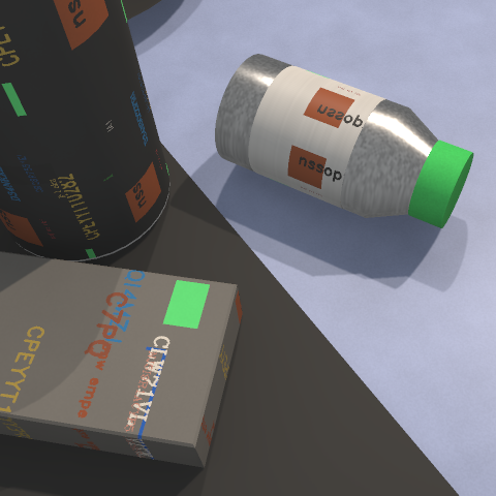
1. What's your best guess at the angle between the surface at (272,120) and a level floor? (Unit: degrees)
41
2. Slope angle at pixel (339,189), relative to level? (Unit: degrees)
83
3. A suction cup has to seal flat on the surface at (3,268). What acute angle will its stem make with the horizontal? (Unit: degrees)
90
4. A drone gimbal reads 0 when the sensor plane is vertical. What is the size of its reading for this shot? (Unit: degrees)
56
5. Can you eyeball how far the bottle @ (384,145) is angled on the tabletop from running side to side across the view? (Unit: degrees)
31
